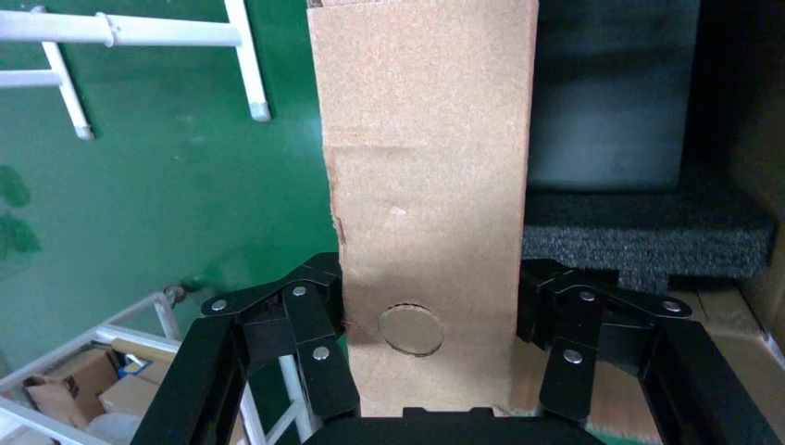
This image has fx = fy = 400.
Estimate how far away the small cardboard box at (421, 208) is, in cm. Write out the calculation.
True size: about 5.7 cm
Edges: (330, 208), (523, 208)
Size in pixels = 523 - 330 = 193 px
Distance = focal length * true size / size in pixels = 400 * 5.7 / 193 = 11.8 cm
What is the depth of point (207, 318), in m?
0.113
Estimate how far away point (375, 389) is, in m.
0.143
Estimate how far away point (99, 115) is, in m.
1.654
